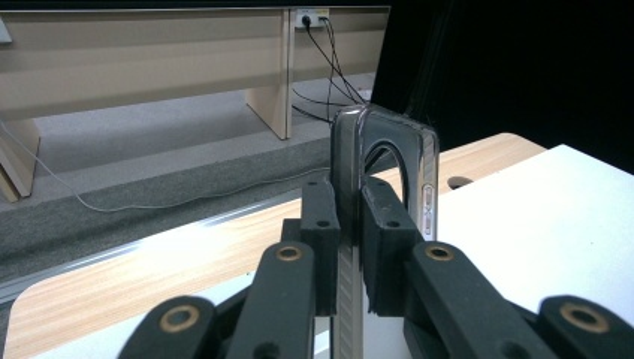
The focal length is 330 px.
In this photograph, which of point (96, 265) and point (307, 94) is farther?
point (307, 94)

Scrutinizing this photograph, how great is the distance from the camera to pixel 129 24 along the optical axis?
46.83 inches

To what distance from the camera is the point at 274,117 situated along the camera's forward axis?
1822 millimetres

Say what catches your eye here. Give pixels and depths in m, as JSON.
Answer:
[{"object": "wooden strip", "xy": [150, 275], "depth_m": 0.332}]

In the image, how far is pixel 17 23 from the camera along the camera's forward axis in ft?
3.444

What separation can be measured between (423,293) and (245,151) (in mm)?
1690

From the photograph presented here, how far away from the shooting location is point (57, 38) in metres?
1.117

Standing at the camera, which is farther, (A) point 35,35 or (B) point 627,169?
(A) point 35,35

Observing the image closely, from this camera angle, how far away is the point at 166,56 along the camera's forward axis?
1.310 meters

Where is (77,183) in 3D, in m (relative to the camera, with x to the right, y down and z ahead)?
(-1.061, 0.014, 1.423)

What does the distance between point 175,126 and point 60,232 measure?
850 mm

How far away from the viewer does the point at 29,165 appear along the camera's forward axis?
4.674 ft

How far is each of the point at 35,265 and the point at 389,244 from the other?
1.425 meters

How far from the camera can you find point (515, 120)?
3.744ft

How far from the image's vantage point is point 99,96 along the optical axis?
127.9cm

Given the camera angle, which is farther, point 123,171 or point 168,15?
point 123,171

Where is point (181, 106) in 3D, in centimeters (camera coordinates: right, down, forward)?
(-86.3, -46.7, 206.5)

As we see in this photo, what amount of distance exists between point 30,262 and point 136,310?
3.738 feet
